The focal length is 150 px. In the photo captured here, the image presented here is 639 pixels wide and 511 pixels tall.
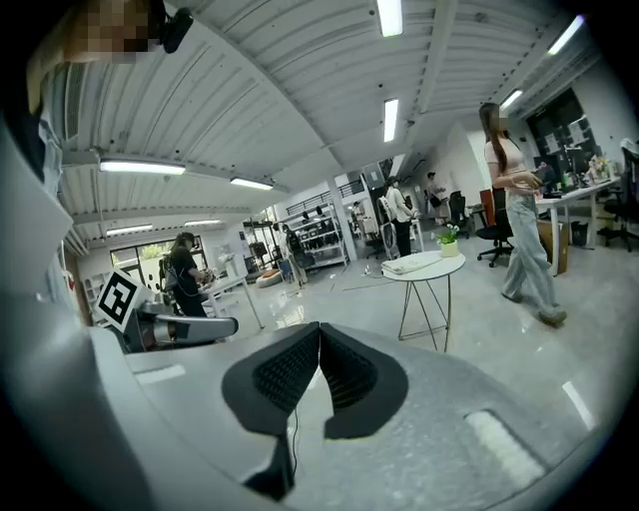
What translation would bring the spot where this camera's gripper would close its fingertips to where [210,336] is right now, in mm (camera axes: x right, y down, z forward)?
(-120, 49, 32)

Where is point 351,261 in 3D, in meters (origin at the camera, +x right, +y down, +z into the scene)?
(0.926, 0.346, 4.186)

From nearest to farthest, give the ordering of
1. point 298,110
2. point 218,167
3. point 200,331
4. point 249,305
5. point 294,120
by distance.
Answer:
1. point 200,331
2. point 298,110
3. point 294,120
4. point 218,167
5. point 249,305

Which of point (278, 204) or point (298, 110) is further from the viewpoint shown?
point (278, 204)

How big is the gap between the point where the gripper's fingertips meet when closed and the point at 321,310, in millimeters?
2040

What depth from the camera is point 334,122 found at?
85.55 inches

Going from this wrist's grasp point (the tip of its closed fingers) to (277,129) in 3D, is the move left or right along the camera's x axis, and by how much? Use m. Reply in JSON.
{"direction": "left", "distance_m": 0.665}

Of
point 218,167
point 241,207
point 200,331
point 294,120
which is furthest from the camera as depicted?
point 241,207

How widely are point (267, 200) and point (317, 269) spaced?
9.690 ft

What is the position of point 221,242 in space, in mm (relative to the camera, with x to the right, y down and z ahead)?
(-3802, -298, 5270)

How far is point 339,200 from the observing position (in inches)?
169.94

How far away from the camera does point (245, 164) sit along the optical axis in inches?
104.23

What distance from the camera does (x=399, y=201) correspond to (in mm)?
2194

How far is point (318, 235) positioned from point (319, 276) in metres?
1.207

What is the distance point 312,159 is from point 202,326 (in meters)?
3.790

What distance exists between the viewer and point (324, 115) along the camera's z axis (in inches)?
77.15

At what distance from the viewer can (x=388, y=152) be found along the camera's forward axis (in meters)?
3.511

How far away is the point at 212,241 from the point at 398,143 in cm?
692.0

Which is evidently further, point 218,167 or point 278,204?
point 278,204

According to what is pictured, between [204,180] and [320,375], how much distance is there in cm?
378.5

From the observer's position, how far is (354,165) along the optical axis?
3949 mm

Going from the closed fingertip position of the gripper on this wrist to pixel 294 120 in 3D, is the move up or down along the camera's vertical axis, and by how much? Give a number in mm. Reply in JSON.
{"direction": "up", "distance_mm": 2054}

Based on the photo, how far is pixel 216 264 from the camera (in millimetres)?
5112

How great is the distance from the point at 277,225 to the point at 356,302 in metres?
3.508

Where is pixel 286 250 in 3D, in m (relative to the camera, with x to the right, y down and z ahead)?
(-0.736, 0.006, 3.318)

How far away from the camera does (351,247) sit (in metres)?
4.387
